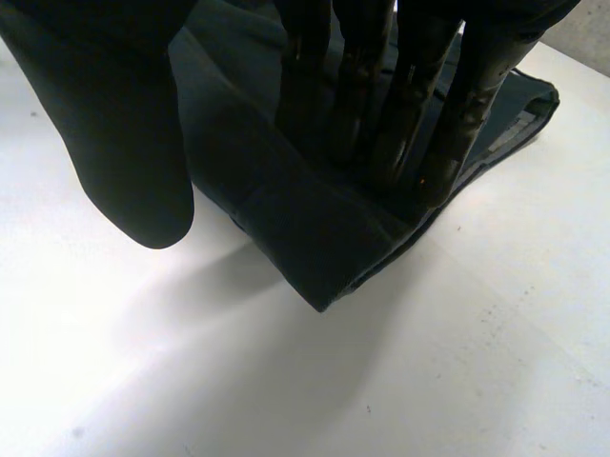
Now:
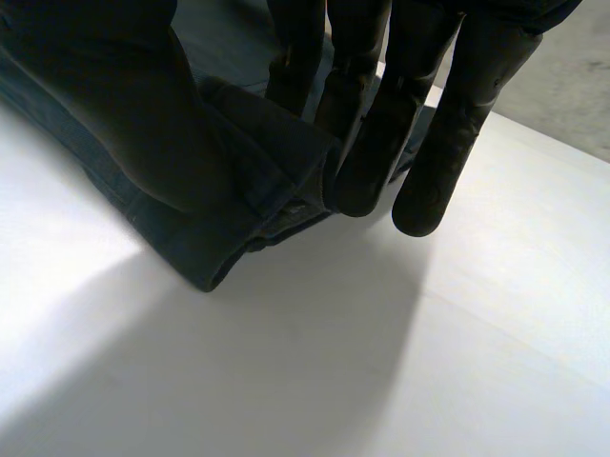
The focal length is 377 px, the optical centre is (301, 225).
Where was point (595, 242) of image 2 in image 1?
out of view
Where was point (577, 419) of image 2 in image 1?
out of view
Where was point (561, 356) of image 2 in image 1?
out of view
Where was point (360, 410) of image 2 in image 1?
out of view
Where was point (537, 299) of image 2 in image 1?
out of view
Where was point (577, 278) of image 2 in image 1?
out of view
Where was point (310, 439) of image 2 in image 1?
out of view
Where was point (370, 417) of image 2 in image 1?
out of view
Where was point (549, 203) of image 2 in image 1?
out of view
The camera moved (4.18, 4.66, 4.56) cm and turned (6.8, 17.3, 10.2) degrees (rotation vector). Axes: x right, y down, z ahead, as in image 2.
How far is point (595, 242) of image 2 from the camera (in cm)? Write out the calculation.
Match in image 1: out of view, so can't triangulate
Depth ≈ 25.9 cm
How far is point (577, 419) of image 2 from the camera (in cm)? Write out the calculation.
Match in image 1: out of view, so can't triangulate
Depth ≈ 12.7 cm
